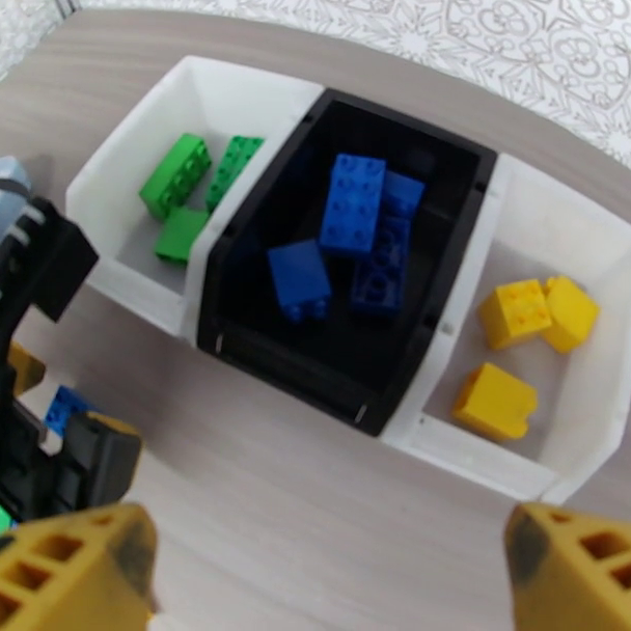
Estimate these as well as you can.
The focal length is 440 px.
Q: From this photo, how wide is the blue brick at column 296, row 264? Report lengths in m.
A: 0.032
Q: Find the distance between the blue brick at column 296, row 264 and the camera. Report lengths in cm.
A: 26.2
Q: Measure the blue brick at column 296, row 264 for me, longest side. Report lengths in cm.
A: 4.6
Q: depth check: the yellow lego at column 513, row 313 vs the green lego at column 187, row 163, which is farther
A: green lego
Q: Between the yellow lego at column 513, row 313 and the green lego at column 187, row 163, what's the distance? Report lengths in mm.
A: 249
